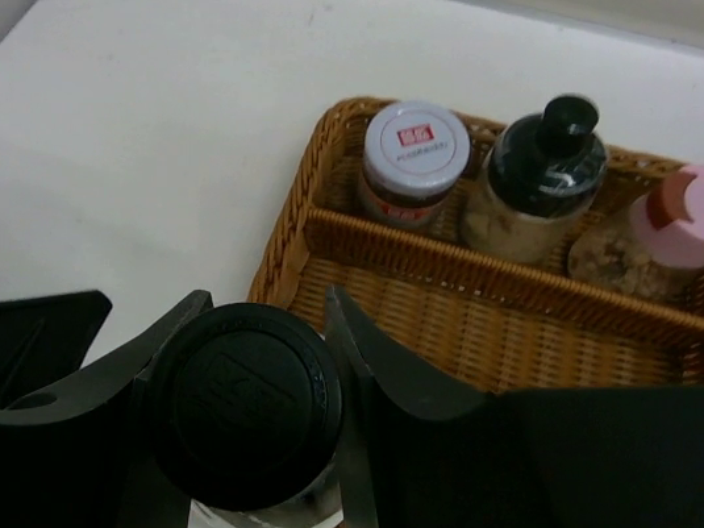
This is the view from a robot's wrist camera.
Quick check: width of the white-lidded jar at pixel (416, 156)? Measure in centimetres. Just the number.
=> 5.6
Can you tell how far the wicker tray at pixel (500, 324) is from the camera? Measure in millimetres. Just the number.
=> 351
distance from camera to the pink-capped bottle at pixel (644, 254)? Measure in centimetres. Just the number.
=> 28.9
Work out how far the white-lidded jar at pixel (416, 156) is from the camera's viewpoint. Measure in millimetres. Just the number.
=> 303
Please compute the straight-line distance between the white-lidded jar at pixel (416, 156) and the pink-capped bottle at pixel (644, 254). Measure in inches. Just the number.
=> 5.5
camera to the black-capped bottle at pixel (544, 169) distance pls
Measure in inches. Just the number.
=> 10.8
